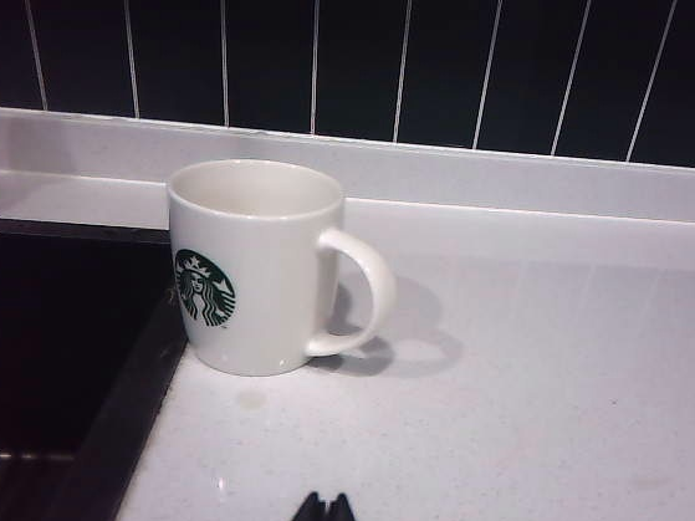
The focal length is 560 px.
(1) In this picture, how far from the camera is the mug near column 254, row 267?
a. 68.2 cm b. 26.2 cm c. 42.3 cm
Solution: b. 26.2 cm
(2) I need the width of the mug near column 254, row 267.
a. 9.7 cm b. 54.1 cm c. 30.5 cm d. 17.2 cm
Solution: a. 9.7 cm
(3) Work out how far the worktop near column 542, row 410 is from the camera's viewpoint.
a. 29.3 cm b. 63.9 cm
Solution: a. 29.3 cm
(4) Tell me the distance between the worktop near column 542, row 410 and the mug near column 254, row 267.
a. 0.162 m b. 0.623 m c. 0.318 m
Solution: a. 0.162 m
